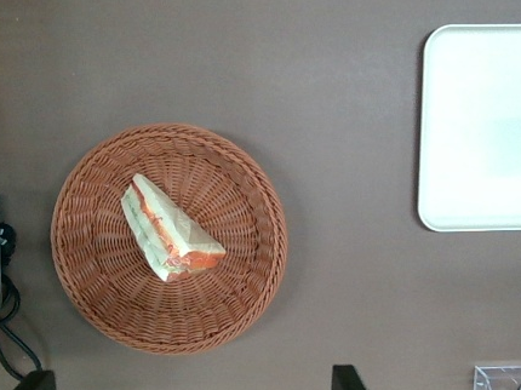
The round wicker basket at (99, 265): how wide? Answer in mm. roughly 291mm
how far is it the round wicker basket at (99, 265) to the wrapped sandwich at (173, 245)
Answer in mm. roughly 170mm
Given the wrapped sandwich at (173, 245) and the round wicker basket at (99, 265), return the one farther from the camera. the round wicker basket
